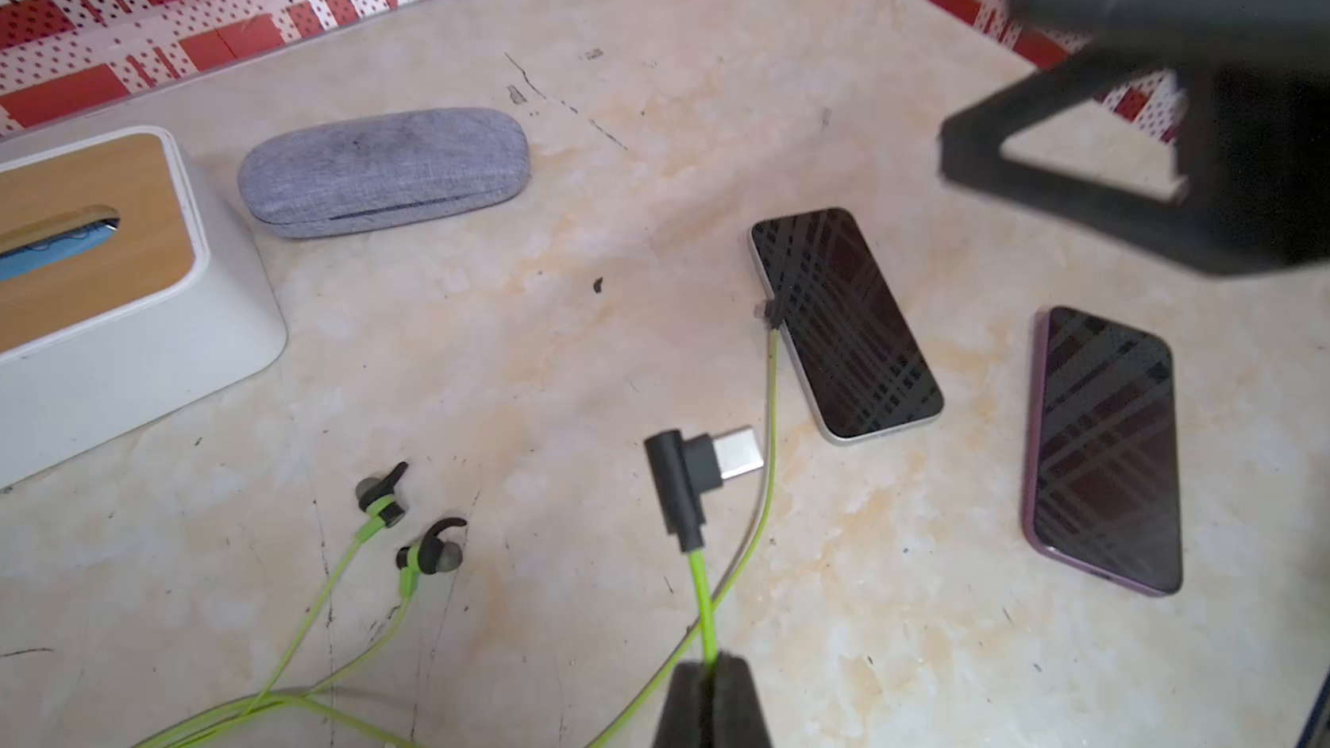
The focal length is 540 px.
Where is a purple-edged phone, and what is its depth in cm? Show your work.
Pixel: (1104, 480)
Opposite edges: (1029, 451), (1176, 451)
Span in pixels = 1176 - 1029 = 147 px
Real span ≈ 8.0 cm
Depth = focal length × real span / span in pixels = 540 × 8.0 / 147 = 29.4 cm
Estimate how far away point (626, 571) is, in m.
0.25
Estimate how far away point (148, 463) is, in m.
0.26
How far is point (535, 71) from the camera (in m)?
0.42
